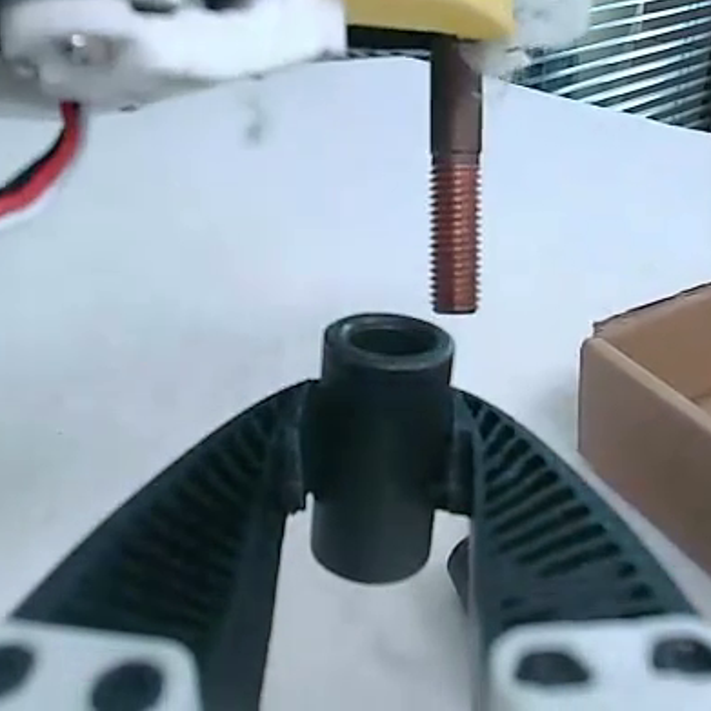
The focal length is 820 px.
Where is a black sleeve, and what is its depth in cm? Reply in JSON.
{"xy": [384, 450], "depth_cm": 11.7}
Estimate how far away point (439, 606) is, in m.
0.188
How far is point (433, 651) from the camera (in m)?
0.178
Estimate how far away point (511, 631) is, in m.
0.080
